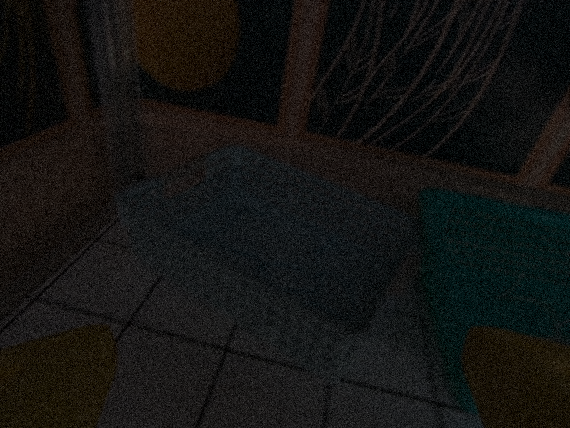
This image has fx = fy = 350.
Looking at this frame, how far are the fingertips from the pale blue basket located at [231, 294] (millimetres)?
243 mm
